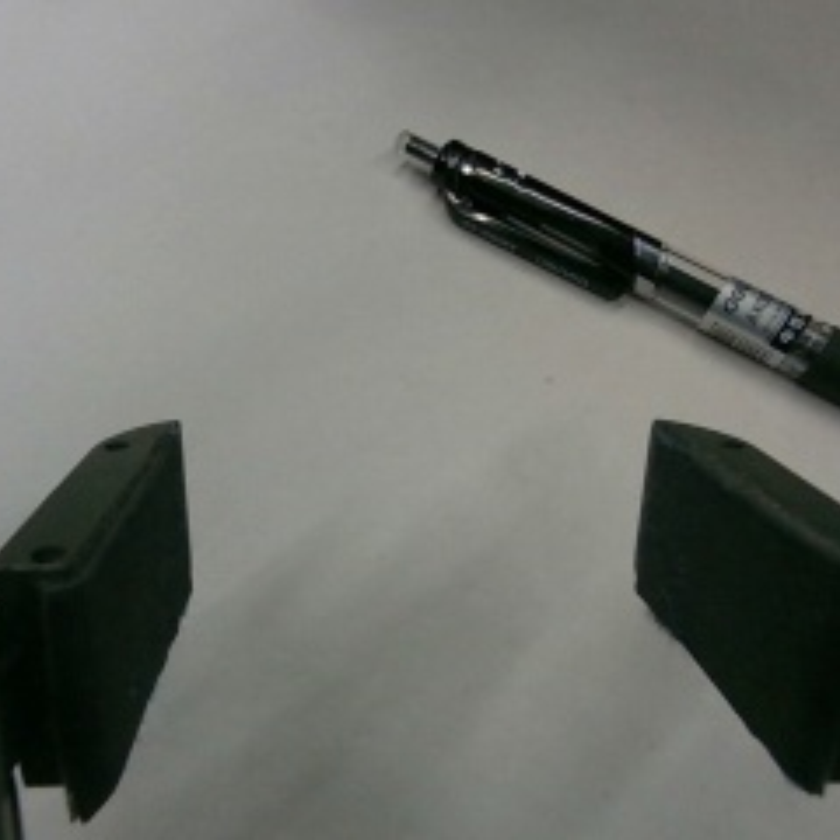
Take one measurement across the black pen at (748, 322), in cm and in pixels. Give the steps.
Actual size ≈ 1.2 cm
Edges: (736, 347), (764, 290)
Apparent size = √((764 − 736)² + (347 − 290)²) = 64 px
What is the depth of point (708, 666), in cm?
8.5
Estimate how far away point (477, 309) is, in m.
0.156
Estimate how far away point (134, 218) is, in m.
0.168
